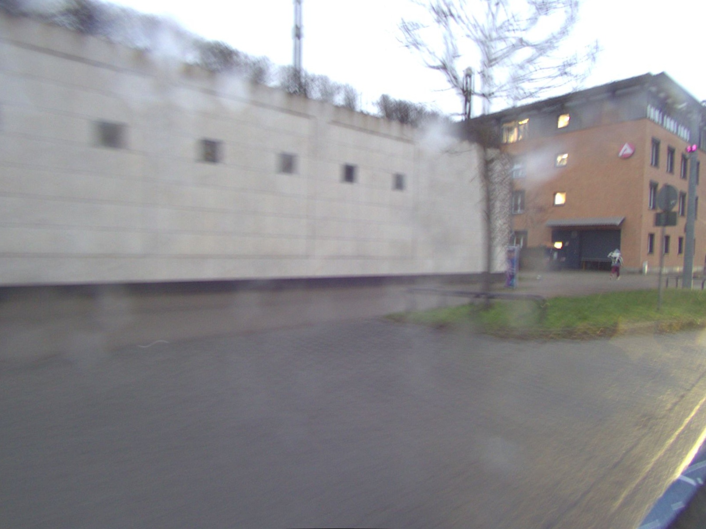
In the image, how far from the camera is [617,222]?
3374 centimetres

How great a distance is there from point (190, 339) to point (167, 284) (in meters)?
1.50

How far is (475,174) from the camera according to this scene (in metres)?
19.0

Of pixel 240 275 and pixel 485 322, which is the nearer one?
pixel 485 322

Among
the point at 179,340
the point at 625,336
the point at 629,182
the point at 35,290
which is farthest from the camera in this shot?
the point at 629,182

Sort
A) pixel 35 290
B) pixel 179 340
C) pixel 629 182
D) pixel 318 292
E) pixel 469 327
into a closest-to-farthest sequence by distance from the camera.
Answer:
pixel 469 327 < pixel 35 290 < pixel 179 340 < pixel 318 292 < pixel 629 182

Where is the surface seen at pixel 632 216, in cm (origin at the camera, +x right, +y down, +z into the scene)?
(2059, -340, 3301)

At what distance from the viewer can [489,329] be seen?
7613 millimetres

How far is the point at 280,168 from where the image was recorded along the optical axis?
12846 millimetres

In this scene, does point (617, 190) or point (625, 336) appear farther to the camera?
point (617, 190)

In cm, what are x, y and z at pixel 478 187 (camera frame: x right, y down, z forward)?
(538, -323, 1909)

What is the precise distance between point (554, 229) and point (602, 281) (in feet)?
53.5

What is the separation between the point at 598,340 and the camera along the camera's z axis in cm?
739

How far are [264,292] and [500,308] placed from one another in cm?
604

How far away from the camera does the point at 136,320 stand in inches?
279

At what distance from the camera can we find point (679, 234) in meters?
37.5

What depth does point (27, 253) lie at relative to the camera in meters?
9.04

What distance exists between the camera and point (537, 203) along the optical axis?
1514 inches

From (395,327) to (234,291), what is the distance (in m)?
5.59

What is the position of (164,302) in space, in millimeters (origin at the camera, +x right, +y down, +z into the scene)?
(-3950, 759, 9043)

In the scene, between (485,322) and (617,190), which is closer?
(485,322)

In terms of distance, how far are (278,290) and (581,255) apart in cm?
3135

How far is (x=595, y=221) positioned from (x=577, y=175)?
4.22 meters
